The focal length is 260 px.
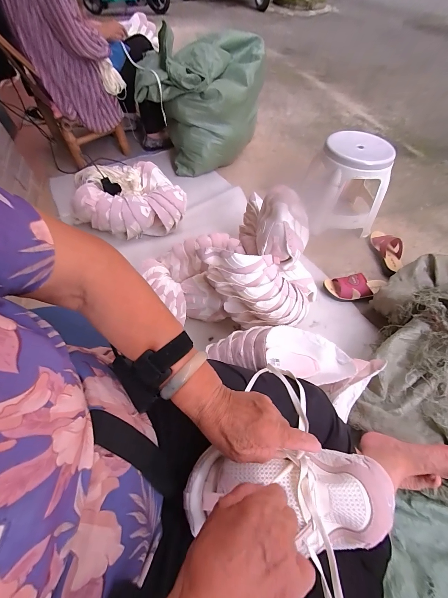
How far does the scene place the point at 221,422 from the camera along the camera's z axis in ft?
0.87

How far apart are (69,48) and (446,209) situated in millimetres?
1679

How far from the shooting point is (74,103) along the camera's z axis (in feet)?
3.69

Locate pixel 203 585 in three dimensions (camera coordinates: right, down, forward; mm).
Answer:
(-15, 201, 181)

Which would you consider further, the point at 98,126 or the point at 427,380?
the point at 98,126

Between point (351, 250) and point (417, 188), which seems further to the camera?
point (417, 188)

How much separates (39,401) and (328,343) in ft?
1.75

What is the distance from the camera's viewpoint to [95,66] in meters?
1.06

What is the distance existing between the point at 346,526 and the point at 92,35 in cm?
156.0

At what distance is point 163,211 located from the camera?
3.302 feet

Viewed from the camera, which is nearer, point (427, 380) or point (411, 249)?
point (427, 380)

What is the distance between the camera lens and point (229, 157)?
1309 millimetres

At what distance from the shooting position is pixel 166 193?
985mm

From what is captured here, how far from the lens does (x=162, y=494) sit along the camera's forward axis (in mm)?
311

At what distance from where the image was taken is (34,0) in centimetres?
87.0

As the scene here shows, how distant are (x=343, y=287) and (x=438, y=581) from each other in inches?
27.94

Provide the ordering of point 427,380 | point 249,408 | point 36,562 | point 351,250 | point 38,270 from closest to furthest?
point 36,562
point 38,270
point 249,408
point 427,380
point 351,250

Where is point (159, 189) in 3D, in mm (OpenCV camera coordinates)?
(-250, -419, 994)

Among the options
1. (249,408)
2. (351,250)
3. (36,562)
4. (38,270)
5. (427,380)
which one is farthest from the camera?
(351,250)

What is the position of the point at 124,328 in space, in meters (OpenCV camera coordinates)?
(-0.101, 0.029, 0.261)

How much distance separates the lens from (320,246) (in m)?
1.10

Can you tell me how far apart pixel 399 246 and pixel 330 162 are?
1.383 ft

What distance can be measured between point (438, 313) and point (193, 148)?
118.3cm
